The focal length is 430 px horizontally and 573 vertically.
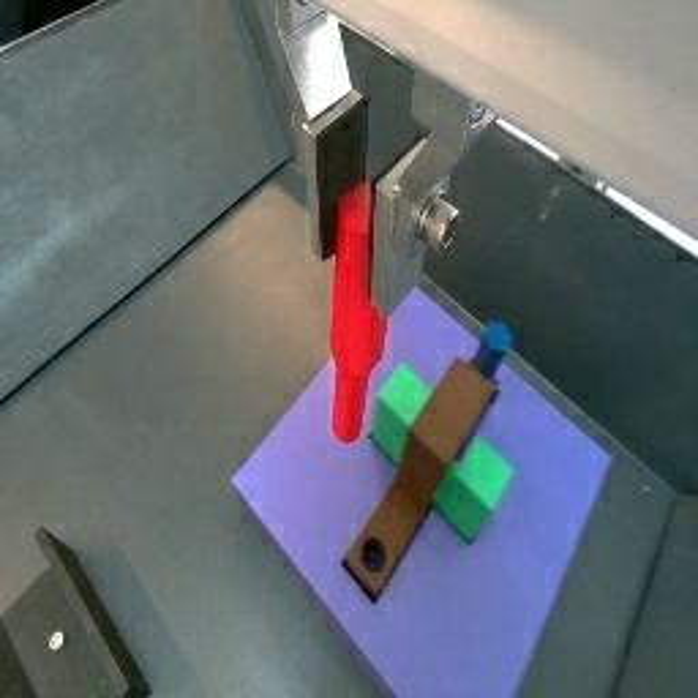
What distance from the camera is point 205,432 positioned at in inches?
16.36

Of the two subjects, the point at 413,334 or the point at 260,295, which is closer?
the point at 413,334

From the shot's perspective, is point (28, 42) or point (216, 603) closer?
point (216, 603)

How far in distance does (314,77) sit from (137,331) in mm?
402

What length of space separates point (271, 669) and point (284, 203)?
40.1cm

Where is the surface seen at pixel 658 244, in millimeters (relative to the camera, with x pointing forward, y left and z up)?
(342, -257, 64)

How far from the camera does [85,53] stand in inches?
17.85

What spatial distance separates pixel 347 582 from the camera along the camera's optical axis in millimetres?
313

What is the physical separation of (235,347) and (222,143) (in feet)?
0.692

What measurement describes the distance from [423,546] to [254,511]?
0.435 ft

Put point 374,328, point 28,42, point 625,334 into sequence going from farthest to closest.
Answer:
point 28,42 → point 625,334 → point 374,328

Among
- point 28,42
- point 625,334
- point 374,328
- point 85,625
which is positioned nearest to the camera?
point 374,328

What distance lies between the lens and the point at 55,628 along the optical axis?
33.2cm

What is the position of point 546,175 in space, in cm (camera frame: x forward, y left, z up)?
(38.4, -18.7, 11.8)

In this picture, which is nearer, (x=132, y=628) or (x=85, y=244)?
(x=132, y=628)

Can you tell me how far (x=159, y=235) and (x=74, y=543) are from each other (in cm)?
26.0

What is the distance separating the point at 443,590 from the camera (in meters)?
0.313

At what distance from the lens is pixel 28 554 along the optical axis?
0.360 m

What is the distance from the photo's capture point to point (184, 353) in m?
0.453

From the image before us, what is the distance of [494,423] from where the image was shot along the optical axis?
1.225 feet

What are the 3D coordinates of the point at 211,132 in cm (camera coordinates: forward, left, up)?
(52.7, 16.2, 20.2)

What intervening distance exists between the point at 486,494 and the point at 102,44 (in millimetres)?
515

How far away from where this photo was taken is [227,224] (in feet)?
1.753
